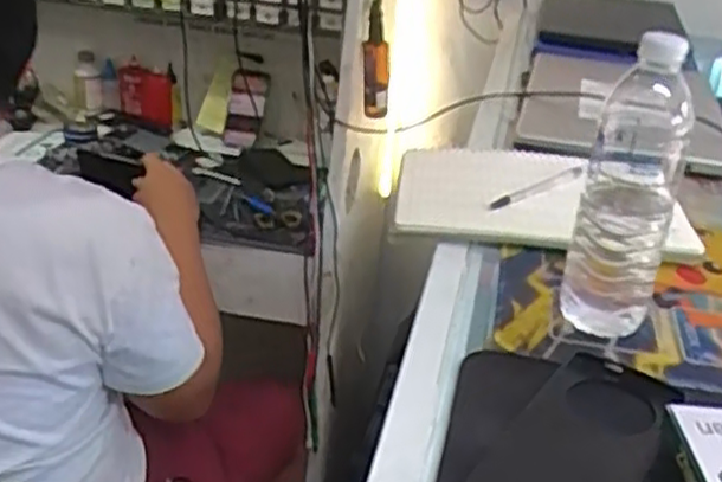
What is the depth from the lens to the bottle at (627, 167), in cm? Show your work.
Edges: (667, 31), (594, 336)
True size parallel to the image plane ≈ 21.5 cm
Size in pixels = √((667 - 594)² + (336 - 31)²) = 314 px
Focal length ≈ 880 px
Distance from the camera = focal length × true size / size in pixels = 880 × 21.5 / 314 = 60.3 cm
